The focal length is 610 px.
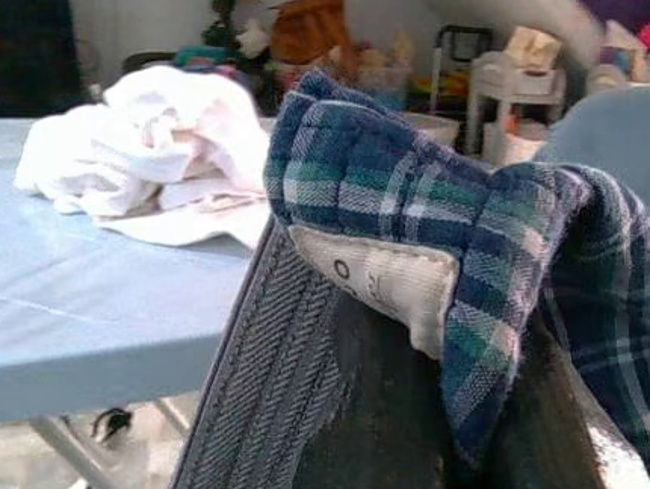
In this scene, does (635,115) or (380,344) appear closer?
(380,344)

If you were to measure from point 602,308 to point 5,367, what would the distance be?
0.34 m

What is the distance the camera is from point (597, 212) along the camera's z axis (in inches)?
3.09

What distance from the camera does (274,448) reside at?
3.97 inches

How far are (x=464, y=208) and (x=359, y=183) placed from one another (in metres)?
0.01

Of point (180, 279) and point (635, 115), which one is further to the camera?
point (635, 115)

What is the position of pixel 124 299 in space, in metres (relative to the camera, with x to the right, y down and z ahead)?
(-0.132, 0.037, 0.419)

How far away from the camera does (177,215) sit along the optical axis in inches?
20.69

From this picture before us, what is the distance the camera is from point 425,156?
7.4 cm

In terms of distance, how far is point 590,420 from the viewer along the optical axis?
58mm

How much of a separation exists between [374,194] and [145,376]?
0.33 meters

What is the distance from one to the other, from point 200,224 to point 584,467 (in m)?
0.47

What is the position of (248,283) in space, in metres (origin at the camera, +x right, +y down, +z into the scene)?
(-0.012, 0.007, 0.102)

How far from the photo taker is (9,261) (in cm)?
47.7

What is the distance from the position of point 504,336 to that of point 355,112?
0.04m

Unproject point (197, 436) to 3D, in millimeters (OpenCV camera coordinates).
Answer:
(-22, 34, 109)

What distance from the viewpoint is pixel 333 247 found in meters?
0.08

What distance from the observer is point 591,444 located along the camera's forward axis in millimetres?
55

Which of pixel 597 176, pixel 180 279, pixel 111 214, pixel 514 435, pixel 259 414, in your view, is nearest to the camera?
pixel 514 435

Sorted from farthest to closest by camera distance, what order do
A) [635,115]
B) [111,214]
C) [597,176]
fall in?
[635,115]
[111,214]
[597,176]

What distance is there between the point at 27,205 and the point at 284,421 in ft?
1.87

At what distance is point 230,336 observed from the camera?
0.10 m
